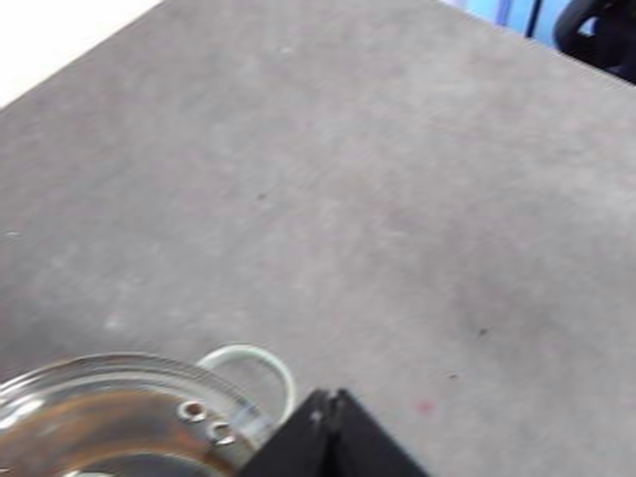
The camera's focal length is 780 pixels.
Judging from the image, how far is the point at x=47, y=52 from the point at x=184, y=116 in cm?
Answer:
About 15.3 cm.
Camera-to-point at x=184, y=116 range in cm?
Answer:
About 82.2 cm.
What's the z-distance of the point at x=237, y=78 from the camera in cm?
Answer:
About 86.2 cm.
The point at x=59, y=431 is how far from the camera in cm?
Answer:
About 48.3 cm.
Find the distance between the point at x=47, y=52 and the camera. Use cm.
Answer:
About 82.0 cm.
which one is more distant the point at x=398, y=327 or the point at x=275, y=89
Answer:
The point at x=275, y=89.
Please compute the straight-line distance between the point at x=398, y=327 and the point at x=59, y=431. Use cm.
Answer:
About 29.5 cm.
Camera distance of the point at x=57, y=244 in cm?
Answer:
About 71.1 cm.
